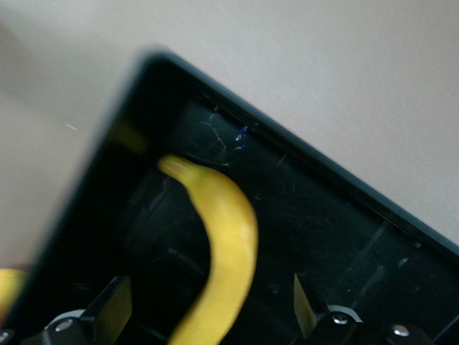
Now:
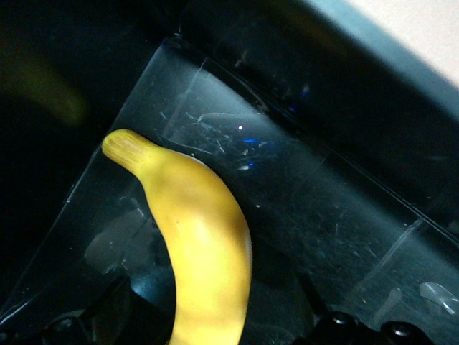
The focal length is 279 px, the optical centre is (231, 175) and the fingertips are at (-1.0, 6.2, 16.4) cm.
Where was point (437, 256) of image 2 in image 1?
[406, 243]
